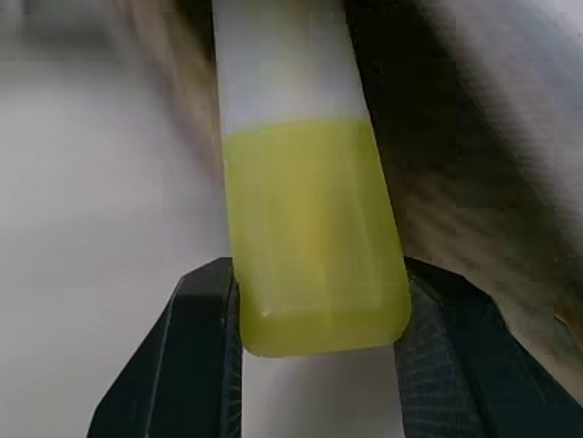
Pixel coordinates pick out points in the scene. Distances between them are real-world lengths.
spatial distance the spot at (267, 322) to the spot at (479, 398): 29 mm.
measured depth of the spot at (178, 415): 61 mm.
the spot at (267, 322) camera range: 80 mm.
depth order the spot at (181, 325) vs the spot at (303, 54) - farther: The spot at (303, 54).
depth reading for the spot at (479, 398): 64 mm.
